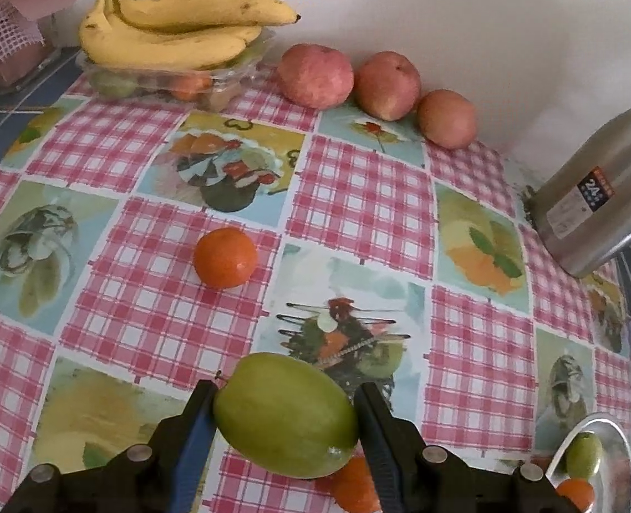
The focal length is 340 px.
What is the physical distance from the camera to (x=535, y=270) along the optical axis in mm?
300

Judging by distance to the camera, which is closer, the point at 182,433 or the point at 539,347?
the point at 182,433

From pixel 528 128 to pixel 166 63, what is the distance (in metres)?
0.423

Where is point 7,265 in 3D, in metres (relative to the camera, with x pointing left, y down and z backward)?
(0.221, -0.002, -0.172)

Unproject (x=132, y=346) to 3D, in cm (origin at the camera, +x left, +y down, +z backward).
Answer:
(10.8, 5.1, -17.6)

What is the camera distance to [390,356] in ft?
0.706

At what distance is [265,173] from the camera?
0.863 feet

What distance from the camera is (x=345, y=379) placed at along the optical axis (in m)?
0.200

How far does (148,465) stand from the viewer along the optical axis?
0.197 feet

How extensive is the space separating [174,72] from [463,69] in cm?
30.8

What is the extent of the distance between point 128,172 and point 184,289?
0.113 metres

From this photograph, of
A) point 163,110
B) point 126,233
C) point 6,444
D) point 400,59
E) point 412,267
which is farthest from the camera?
point 400,59

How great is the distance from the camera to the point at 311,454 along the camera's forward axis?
3.43 inches

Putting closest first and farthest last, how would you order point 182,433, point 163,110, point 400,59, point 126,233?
1. point 182,433
2. point 126,233
3. point 163,110
4. point 400,59

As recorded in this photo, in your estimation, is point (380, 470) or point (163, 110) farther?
point (163, 110)

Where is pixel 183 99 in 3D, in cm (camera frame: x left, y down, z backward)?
(12.0, -15.4, -28.4)

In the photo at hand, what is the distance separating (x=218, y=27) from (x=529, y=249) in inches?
15.11

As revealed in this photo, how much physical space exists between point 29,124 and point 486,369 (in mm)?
479

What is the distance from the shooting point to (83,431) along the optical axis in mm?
141

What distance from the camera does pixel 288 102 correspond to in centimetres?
32.7

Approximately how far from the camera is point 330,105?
0.317 metres

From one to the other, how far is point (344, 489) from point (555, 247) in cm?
34.2

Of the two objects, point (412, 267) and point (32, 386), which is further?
point (412, 267)
